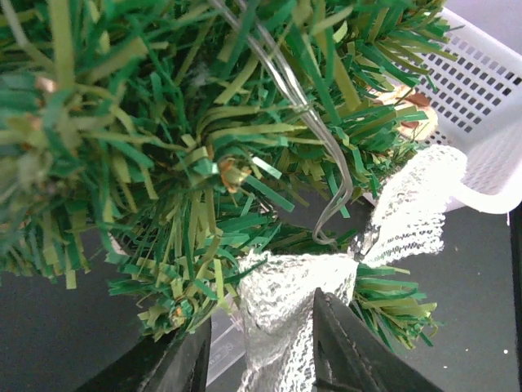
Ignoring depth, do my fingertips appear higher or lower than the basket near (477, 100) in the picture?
lower

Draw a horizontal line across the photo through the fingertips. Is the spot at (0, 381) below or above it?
below

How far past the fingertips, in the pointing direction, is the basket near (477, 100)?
33.3 centimeters

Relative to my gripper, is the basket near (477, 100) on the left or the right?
right

